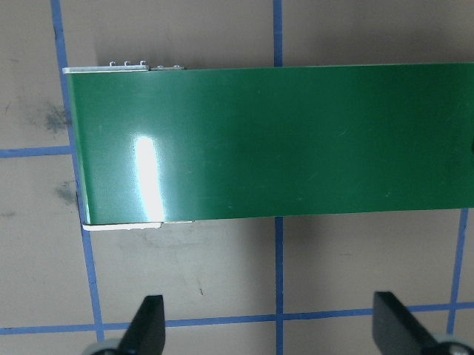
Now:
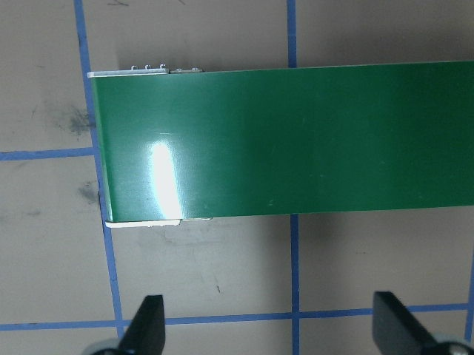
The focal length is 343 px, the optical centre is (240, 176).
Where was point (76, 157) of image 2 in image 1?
[52, 155]
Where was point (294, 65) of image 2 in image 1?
[280, 64]
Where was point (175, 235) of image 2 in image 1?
[157, 237]
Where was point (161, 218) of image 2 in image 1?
[141, 221]
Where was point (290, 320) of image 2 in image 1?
[274, 322]
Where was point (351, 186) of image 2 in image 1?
[336, 188]
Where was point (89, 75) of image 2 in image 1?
[64, 70]
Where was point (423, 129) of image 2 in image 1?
[409, 132]
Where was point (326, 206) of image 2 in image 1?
[311, 209]
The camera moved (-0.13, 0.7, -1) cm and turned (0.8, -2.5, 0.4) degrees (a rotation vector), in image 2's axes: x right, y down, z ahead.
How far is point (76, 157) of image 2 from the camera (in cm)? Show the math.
In image 1: (52, 155)
Lens distortion: small
Without the rotation = (52, 155) rotated by (-0.8, 2.5, -0.4) degrees = (71, 161)
Shift in x = 71 - 76 = -5 px, too small to triangulate
Estimated depth ≈ 42.4 cm
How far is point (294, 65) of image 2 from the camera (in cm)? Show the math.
In image 1: (280, 64)
Lens distortion: small
Without the rotation = (280, 64) rotated by (-0.8, 2.5, -0.4) degrees = (294, 68)
Shift in y = 68 - 65 = 3 px, too small to triangulate
Estimated depth ≈ 40.4 cm
